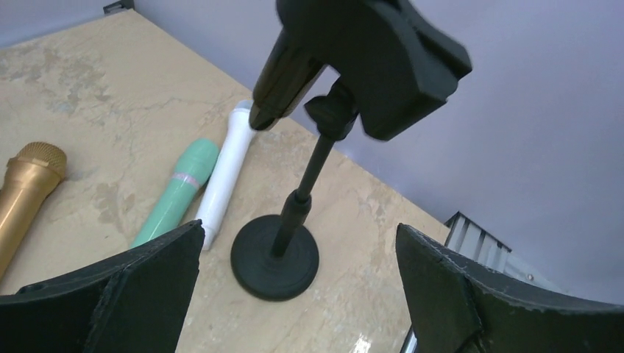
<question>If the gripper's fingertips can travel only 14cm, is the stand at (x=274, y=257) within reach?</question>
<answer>no</answer>
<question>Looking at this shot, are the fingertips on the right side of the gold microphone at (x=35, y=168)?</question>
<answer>yes</answer>
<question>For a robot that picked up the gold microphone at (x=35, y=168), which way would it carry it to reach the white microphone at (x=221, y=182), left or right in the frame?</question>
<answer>right</answer>
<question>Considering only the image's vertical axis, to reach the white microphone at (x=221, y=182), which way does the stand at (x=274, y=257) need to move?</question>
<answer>up</answer>
